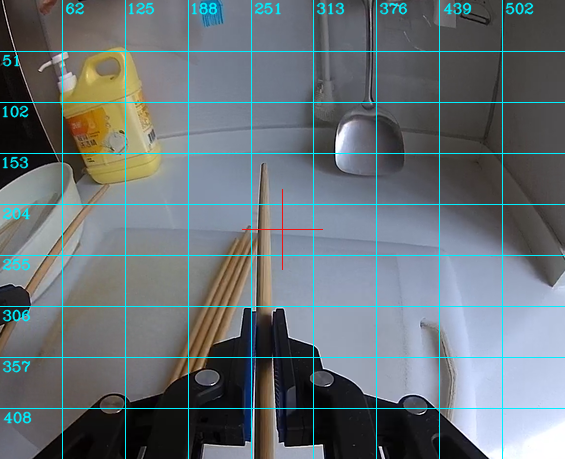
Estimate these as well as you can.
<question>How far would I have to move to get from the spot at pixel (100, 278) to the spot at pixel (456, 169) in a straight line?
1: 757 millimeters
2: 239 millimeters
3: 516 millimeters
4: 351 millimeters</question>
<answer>3: 516 millimeters</answer>
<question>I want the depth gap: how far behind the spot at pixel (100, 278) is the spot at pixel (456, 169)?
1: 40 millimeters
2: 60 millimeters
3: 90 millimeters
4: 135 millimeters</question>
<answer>4: 135 millimeters</answer>
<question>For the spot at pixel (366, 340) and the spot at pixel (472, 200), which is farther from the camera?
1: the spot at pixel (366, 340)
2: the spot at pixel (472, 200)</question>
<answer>2: the spot at pixel (472, 200)</answer>
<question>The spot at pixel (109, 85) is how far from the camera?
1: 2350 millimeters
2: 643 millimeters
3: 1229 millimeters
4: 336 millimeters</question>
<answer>4: 336 millimeters</answer>
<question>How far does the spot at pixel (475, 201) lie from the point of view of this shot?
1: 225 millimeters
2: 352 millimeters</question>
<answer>2: 352 millimeters</answer>
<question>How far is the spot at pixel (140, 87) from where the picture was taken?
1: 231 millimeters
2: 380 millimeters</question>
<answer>2: 380 millimeters</answer>
